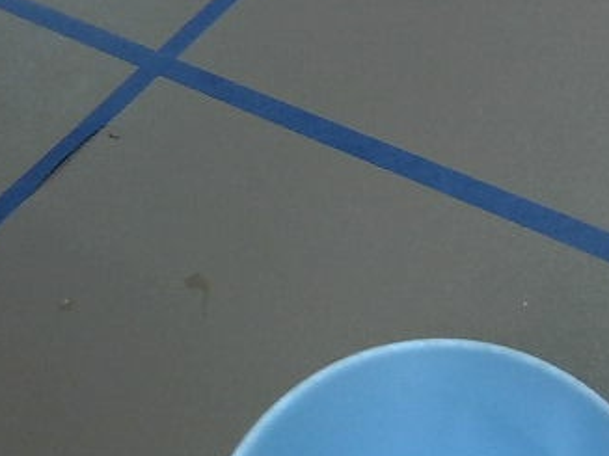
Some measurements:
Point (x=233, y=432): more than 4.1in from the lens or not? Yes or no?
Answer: yes
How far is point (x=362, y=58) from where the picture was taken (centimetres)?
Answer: approx. 32.3cm
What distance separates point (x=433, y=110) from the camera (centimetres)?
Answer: approx. 30.1cm
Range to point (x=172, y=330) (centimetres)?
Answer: approx. 26.6cm
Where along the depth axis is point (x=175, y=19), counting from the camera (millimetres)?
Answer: approx. 357mm
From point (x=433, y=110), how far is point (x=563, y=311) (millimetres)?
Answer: approx. 91mm
